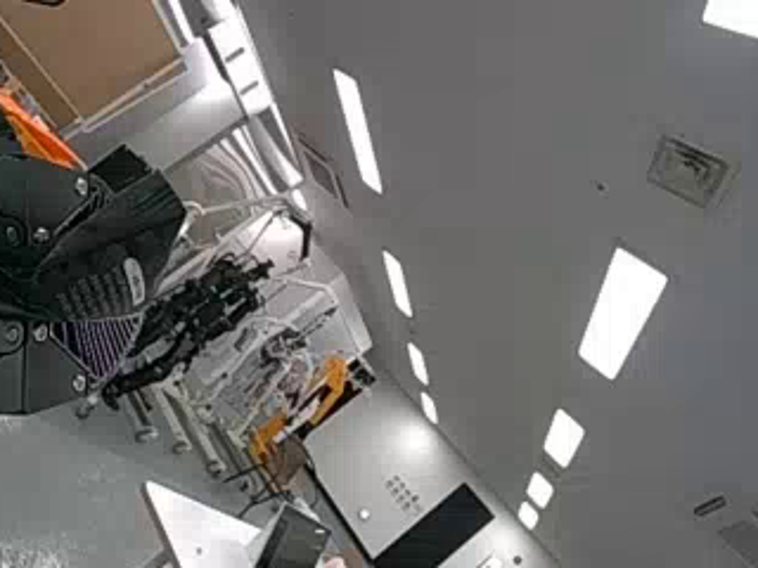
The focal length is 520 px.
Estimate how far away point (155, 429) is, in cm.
345.0
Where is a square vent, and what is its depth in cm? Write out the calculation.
Pixel: (692, 173)
Endpoints: (675, 192), (698, 147)
Span in pixels = √((698 − 675)² + (192 − 147)²) = 51 px
Actual span ≈ 20.6 cm
Distance = focal length × actual span ÷ span in pixels = 520 × 20.6 ÷ 51 = 210.0 cm
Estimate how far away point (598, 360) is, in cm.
330.3
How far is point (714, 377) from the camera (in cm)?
259.4
